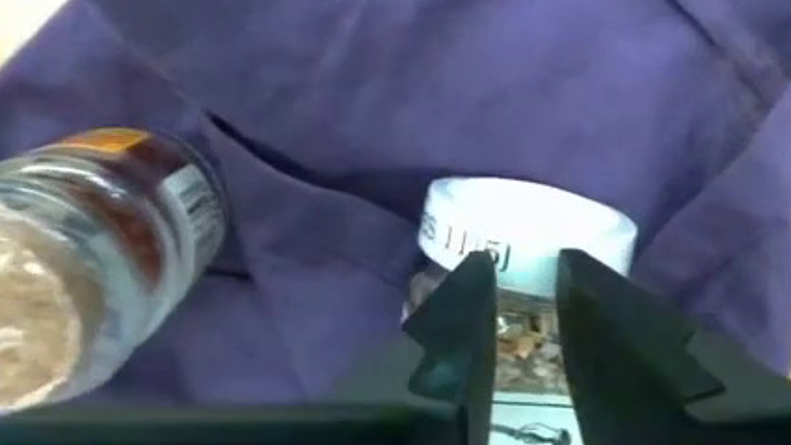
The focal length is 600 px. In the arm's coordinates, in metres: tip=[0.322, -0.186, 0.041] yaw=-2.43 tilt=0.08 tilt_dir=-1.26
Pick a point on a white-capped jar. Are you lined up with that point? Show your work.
White-capped jar: pixel (525, 235)
Going straight down, the gripper lands at: (526, 276)
Gap right in the image ≈ -0.001 m
Gap up in the image ≈ 0.008 m
Image right, in the arm's axes = (cos(yaw), sin(yaw)) = (cos(-2.43), sin(-2.43)) = (-0.757, -0.653)
Image up, in the arm's axes = (-sin(yaw), cos(yaw)) = (0.653, -0.757)
Move = gap right × image right + gap up × image up = -0.001 × (-0.757, -0.653) + 0.008 × (0.653, -0.757) = (0.006, -0.005) m
Target = tip + move = (0.322, -0.186) + (0.006, -0.005) = (0.328, -0.191) m
Length of the move = √(0.006² + (-0.005)²) = 0.008 m
Lined up (within 0.02 m)? 0.008 < 0.02, so yes
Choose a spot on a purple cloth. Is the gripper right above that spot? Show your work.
Purple cloth: pixel (432, 8)
Going straight down, the gripper lands at: (526, 276)
Gap right in the image ≈ -0.018 m
Gap up in the image ≈ 0.047 m
Image right, in the arm's axes = (cos(yaw), sin(yaw)) = (cos(-2.43), sin(-2.43)) = (-0.757, -0.653)
Image up, in the arm's axes = (-sin(yaw), cos(yaw)) = (0.653, -0.757)
Move = gap right × image right + gap up × image up = -0.018 × (-0.757, -0.653) + 0.047 × (0.653, -0.757) = (0.044, -0.024) m
Target = tip + move = (0.322, -0.186) + (0.044, -0.024) = (0.366, -0.210) m
Length of the move = √(0.044² + (-0.024)²) = 0.050 m
Lined up (within 0.02 m)? 0.050 ≥ 0.02, so no
